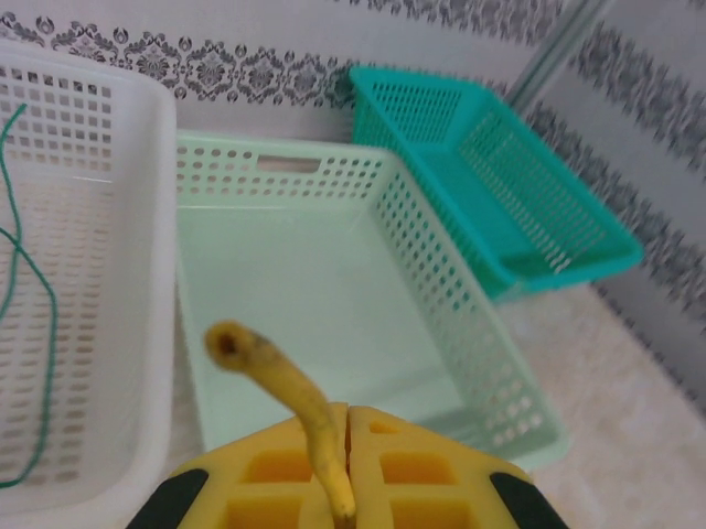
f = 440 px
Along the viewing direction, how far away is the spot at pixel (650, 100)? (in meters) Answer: Looks like 0.588 m.
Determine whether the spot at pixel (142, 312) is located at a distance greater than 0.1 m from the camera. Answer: Yes.
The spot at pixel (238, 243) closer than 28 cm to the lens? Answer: No.
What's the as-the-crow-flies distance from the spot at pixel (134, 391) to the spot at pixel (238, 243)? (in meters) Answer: Roughly 0.215 m.
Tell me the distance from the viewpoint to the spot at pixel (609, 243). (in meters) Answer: Looks like 0.527 m.
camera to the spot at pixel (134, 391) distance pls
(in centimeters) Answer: Looks like 23.2 cm.
